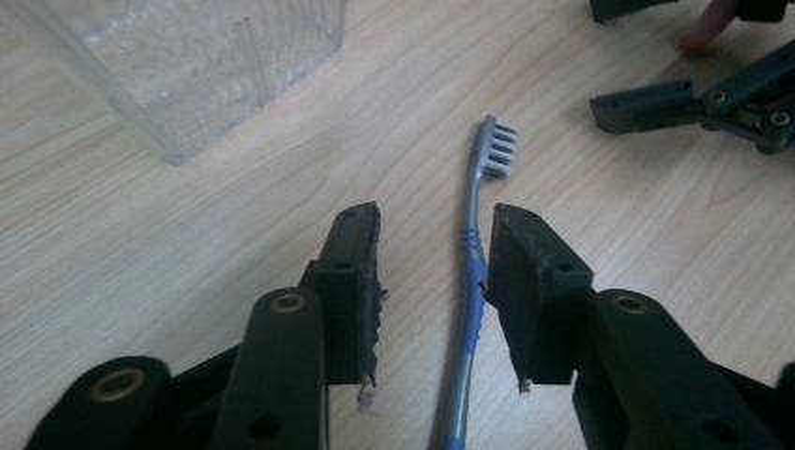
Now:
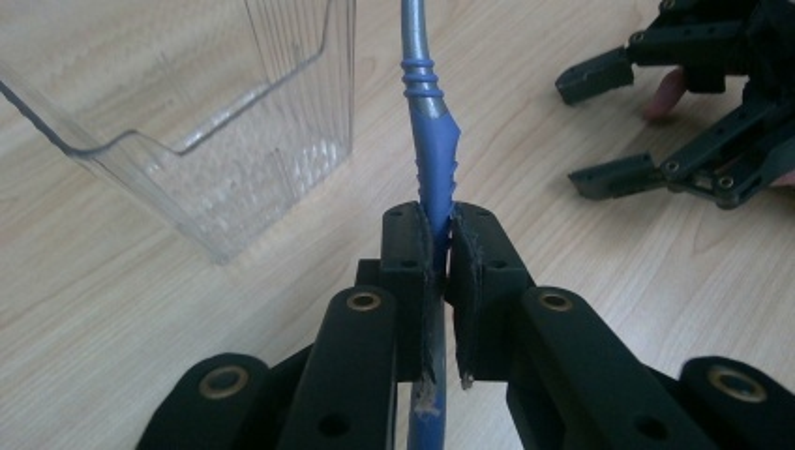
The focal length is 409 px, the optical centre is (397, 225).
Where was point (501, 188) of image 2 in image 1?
[511, 109]
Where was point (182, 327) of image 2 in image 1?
[126, 232]
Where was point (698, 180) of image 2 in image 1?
[742, 117]
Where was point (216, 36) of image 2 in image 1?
out of view
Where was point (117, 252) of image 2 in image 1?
[45, 137]
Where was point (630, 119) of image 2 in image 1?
[665, 46]
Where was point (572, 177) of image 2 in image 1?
[595, 103]
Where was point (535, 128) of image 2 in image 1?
[557, 44]
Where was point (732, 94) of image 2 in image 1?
[786, 27]
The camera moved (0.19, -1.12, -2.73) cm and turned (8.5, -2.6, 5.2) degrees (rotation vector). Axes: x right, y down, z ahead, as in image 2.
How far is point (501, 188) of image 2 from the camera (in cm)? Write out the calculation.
Match in image 1: (511, 109)
Lens distortion: small
With the camera's turn undone = (511, 109) rotated by (-8.5, 2.6, -5.2) degrees = (519, 161)
Parallax in y = 161 - 188 = -27 px
Pixels from centre = 161 - 225 = -64 px
Depth = (focal length * move down - pixels from centre * move ahead) / parallax = (409 * (-1.12) - (-64) * (-2.73)) / (-27) = (-458.08 - 174.72) / (-27) = -632.8 / (-27) = 23.4 cm
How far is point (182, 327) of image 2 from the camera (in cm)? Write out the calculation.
Match in image 1: (126, 232)
Lens distortion: small
With the camera's turn undone = (126, 232) rotated by (-8.5, 2.6, -5.2) degrees = (152, 316)
Parallax in x = 152 - 182 = -30 px
Pixels from centre = 152 - 397 = -245 px
Depth = (focal length * move right - pixels from centre * move ahead) / parallax = (409 * 0.19 - (-245) * (-2.73)) / (-30) = (77.71 - 668.85) / (-30) = -591.14 / (-30) = 19.7 cm
